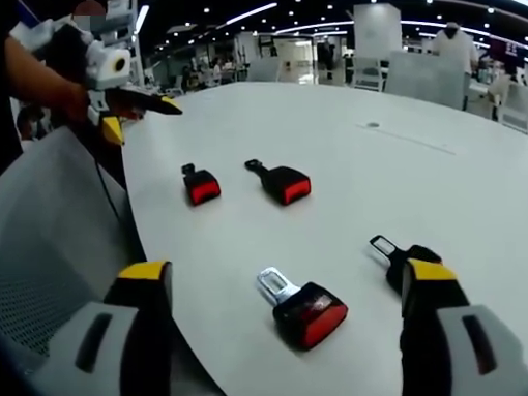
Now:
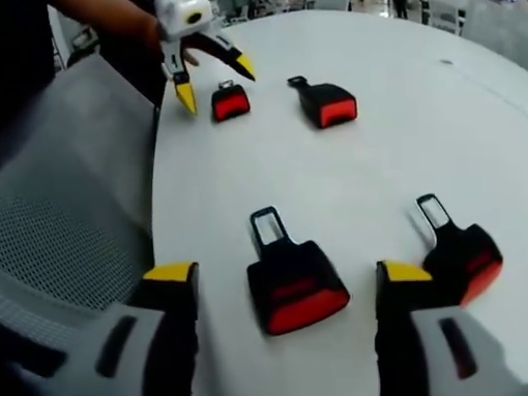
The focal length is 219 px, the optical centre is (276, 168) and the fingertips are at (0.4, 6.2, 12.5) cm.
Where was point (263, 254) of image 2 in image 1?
[277, 300]
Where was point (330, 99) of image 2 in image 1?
[289, 181]
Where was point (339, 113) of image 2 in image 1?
[297, 191]
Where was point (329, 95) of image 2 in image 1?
[287, 177]
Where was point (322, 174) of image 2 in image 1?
[296, 239]
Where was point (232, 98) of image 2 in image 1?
[205, 184]
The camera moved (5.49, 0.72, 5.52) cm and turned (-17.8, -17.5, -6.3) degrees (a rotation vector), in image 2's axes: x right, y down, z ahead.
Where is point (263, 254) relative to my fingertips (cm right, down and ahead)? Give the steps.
Same point in image 1: (277, 300)
Lens distortion: large, but it has little effect on this depth
With the camera's turn undone = (277, 300) rotated by (17.8, 17.5, 6.3) degrees = (332, 225)
Shift in x = 332 − 263 = 69 px
Pixels from centre = 332 − 276 = 56 px
Depth = (focal length × move right − pixels from centre × move ahead) ÷ shift = (219 × 5.49 − 56 × 5.52) ÷ 69 = (1202.31 − 309.12) ÷ 69 = 893.19 ÷ 69 = 12.9 cm
Right of the camera ≈ -0.8 cm
Down from the camera ≈ 5.4 cm
From the fingertips = (right, down, depth) − fingertips = (-0.8, 5.4, 12.9) − (0.4, 6.2, 12.5) = (-1.2, -0.8, 0.4) cm
Would closing now pinch that exact spot? yes
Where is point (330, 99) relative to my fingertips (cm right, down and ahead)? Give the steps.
Same point in image 1: (289, 181)
Lens distortion: small
With the camera's turn undone = (289, 181) rotated by (17.8, 17.5, 6.3) degrees = (364, 115)
Shift in x = 364 − 330 = 34 px
Pixels from centre = 364 − 276 = 88 px
Depth = (focal length × move right − pixels from centre × move ahead) ÷ shift = (219 × 5.49 − 88 × 5.52) ÷ 34 = (1202.31 − 485.76) ÷ 34 = 716.55 ÷ 34 = 21.1 cm
Right of the camera ≈ 5.5 cm
Down from the camera ≈ -6.9 cm
From the fingertips = (right, down, depth) − fingertips = (5.5, -6.9, 21.1) − (0.4, 6.2, 12.5) = (5.1, -13.1, 8.6) cm
Would closing now pinch that exact spot? no
